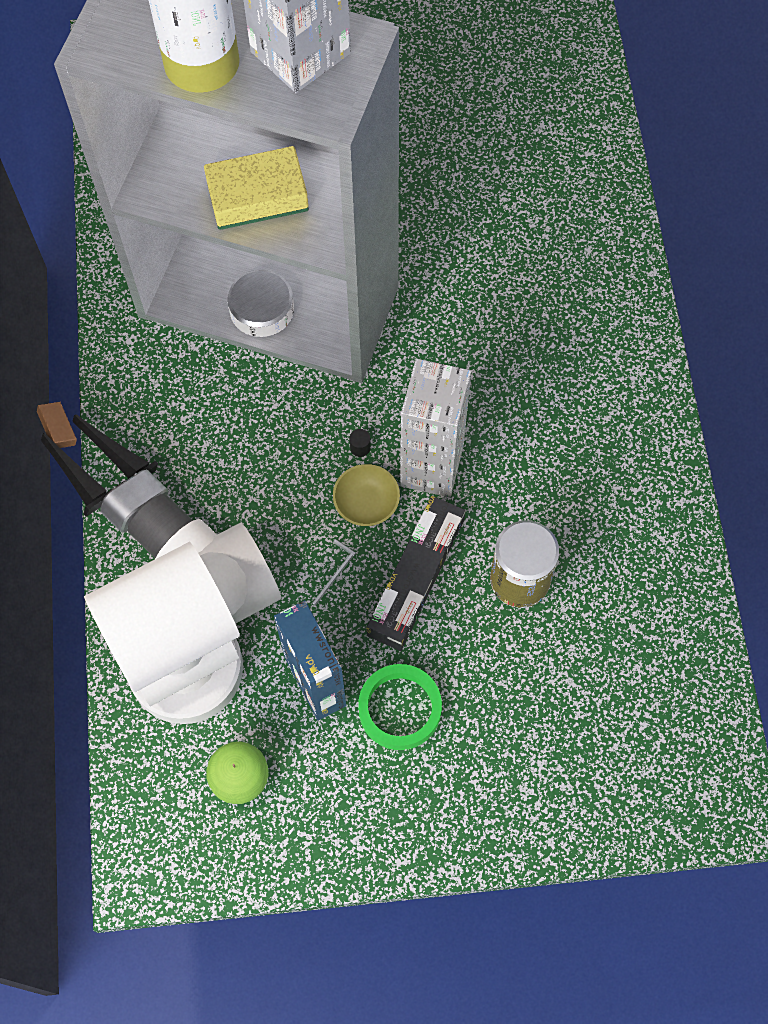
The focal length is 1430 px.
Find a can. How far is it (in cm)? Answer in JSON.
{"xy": [524, 563], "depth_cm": 165.1}
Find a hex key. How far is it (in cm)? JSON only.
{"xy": [337, 572], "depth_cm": 176.1}
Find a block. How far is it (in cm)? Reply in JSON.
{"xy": [56, 424], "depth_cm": 174.6}
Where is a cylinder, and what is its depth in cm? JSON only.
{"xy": [360, 442], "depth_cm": 180.1}
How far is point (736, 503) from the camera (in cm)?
251.7
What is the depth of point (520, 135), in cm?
200.8
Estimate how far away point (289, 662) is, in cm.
168.2
